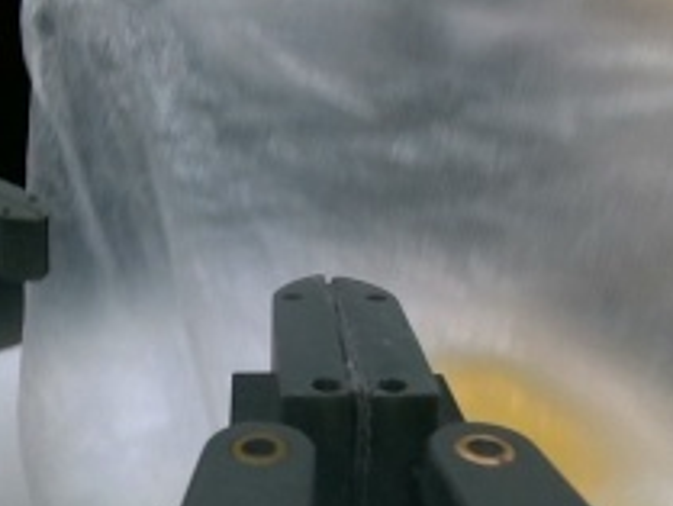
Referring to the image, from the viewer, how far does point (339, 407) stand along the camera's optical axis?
0.08 metres

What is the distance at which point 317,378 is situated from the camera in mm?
82

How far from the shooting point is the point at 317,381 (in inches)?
3.25

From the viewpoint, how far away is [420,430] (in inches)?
3.16

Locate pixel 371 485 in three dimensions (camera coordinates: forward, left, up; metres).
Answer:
(0.079, -0.004, -0.026)

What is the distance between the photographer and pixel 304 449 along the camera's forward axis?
0.226ft

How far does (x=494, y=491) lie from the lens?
6.4cm

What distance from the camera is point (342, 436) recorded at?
0.08m

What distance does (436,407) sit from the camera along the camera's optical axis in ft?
0.27

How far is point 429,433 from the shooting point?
0.265ft
